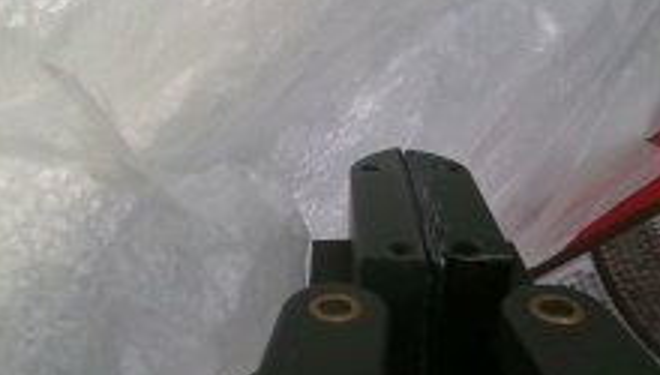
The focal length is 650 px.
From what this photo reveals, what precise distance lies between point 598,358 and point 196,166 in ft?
0.36

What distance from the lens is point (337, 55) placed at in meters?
0.18

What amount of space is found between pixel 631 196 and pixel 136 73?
11.7 cm

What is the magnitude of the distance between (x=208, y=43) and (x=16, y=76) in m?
0.05

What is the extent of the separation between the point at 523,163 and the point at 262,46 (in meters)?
0.08

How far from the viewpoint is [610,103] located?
197 mm

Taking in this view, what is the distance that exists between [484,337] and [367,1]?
0.13 meters

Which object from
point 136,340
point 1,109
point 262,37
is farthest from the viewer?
point 262,37

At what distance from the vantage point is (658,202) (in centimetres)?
11.7

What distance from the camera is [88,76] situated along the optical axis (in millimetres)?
159

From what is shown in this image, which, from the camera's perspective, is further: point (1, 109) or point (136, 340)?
point (1, 109)

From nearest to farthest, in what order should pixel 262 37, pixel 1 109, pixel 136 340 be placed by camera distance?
1. pixel 136 340
2. pixel 1 109
3. pixel 262 37

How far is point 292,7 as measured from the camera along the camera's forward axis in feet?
0.60

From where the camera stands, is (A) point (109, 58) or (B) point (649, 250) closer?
(B) point (649, 250)

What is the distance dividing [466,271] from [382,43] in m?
0.12

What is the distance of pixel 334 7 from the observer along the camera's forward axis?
0.19 m

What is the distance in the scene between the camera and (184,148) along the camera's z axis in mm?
157

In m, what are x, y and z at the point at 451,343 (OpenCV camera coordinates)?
(0.015, 0.020, 0.081)

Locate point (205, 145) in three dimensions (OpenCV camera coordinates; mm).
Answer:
(-30, -10, 159)

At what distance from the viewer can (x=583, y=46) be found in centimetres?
20.7

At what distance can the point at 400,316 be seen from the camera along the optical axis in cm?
8.0

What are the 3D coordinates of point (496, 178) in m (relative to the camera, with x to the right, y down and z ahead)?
(0.045, -0.002, 0.176)
